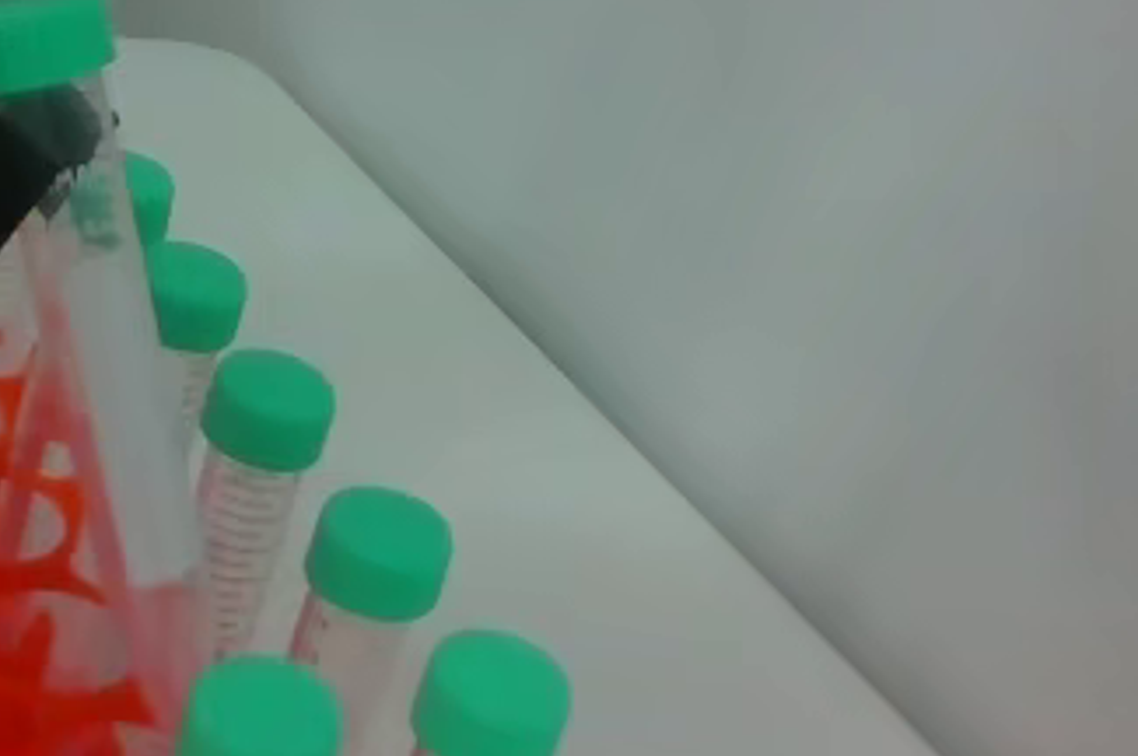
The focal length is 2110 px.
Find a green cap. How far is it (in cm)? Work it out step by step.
Pixel: (495, 691)
Endpoints: (426, 680), (563, 732)
Size in the image = sqrt((563 - 426)^2 + (732 - 680)^2) = 147 px
Physical size ≈ 1.9 cm
Depth = focal length * physical size / size in the image = 2110 * 1.9 / 147 = 27.3 cm
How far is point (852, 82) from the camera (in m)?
0.524
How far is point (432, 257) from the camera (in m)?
0.655
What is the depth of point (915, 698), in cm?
50.6
